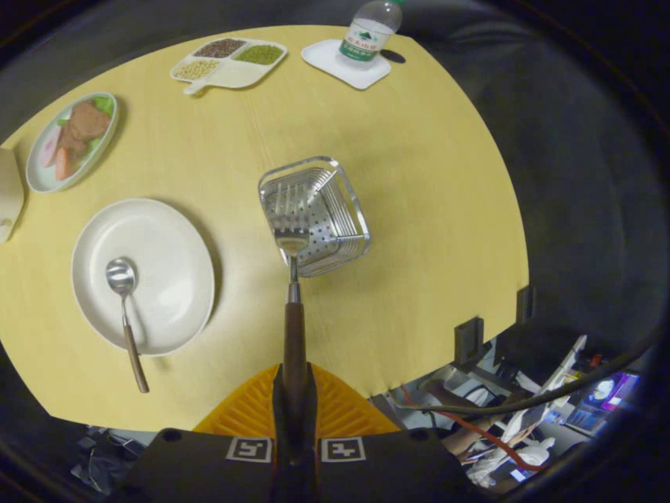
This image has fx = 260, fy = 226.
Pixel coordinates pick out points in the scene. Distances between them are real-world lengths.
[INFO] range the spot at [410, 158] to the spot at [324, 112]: 0.14 metres
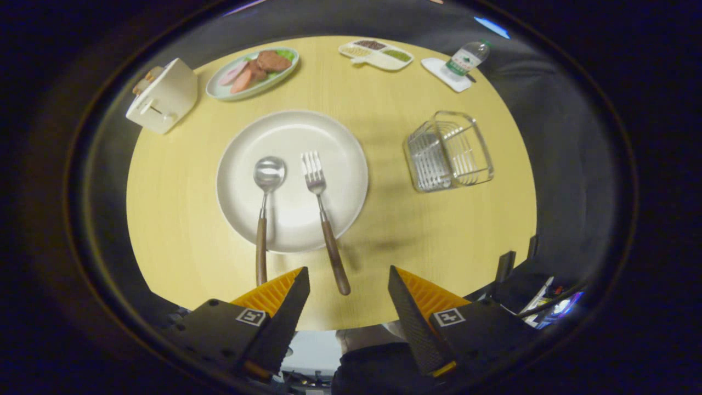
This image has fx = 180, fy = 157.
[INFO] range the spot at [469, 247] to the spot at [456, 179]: 0.18 metres
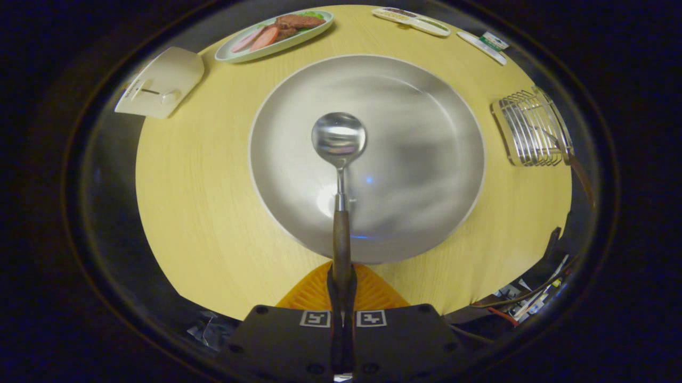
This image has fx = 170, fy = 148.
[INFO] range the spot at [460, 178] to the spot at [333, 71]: 0.17 metres
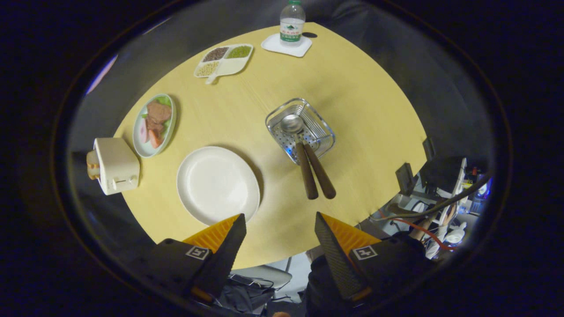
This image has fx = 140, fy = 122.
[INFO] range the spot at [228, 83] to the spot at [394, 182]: 0.52 metres
